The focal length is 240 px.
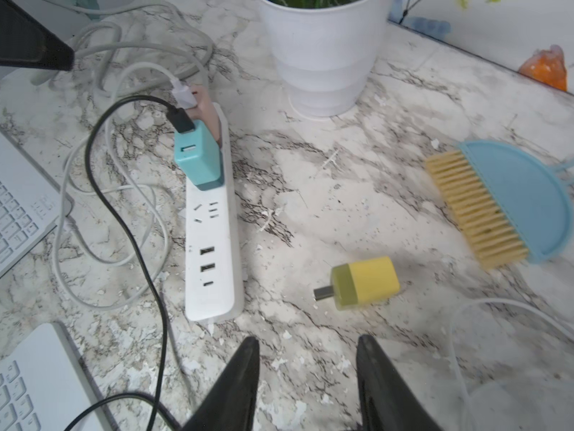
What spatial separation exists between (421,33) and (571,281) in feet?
1.174

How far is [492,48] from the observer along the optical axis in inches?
11.95

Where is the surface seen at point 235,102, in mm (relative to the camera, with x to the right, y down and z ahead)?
(-66, -138, 322)

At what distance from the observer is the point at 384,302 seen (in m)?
0.197

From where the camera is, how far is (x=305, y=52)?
0.210 m

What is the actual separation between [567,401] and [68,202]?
48.0cm

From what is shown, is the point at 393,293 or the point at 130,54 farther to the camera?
the point at 130,54

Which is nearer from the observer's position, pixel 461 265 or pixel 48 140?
pixel 461 265

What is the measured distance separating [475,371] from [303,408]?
5.04 inches

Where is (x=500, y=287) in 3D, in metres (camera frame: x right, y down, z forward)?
(0.175, 0.055, 0.187)

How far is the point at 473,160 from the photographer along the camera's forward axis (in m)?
0.226

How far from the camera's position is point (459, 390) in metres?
0.166

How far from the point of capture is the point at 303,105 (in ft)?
0.912

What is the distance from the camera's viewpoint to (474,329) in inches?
7.03

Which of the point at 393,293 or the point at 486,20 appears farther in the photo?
the point at 486,20

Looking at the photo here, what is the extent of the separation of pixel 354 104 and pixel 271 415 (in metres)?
0.300

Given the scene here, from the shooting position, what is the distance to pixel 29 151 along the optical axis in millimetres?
339

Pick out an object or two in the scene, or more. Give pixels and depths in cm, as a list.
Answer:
- yellow charger (365, 281): 16.8 cm
